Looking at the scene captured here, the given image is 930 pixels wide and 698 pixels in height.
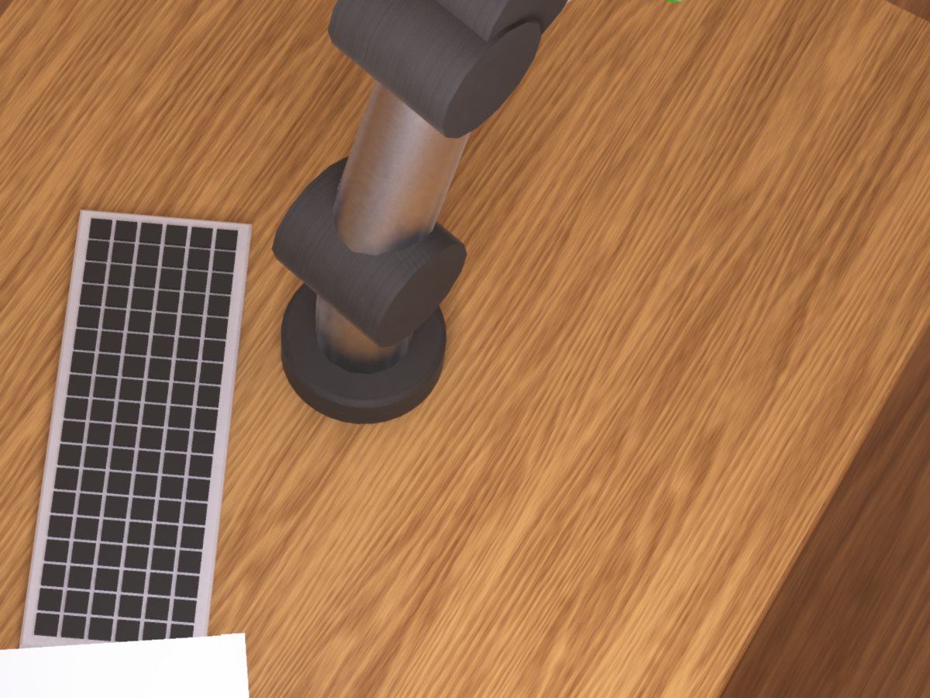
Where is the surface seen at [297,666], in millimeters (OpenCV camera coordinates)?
(-118, 225, 2186)

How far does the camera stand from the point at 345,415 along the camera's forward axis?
2264mm

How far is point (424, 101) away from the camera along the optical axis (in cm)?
195.0

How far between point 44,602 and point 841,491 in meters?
1.143

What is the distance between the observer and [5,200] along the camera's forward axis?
2348 millimetres

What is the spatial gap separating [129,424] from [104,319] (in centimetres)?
8.8

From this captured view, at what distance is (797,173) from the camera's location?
240.3 cm

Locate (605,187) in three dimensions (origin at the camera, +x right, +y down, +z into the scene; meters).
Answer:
(0.109, -0.125, 2.387)

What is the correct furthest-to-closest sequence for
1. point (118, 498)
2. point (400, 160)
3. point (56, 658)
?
point (118, 498) > point (400, 160) > point (56, 658)

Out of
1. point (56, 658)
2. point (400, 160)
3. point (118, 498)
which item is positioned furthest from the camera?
point (118, 498)

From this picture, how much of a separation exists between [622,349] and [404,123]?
1.191 ft

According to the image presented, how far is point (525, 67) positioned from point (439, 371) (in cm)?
34.8

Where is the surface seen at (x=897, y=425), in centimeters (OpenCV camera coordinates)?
(44.1, 7.8, 313.8)

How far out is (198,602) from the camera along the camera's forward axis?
218.9 cm

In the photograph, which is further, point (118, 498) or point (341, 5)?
point (118, 498)

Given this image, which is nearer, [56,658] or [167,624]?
[56,658]

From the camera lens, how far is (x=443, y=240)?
213.5 centimetres

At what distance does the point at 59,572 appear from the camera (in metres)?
2.190

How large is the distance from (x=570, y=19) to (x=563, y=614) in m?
0.514

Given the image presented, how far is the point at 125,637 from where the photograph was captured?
2170 mm

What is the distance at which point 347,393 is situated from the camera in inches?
88.59

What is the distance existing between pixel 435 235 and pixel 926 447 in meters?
1.122
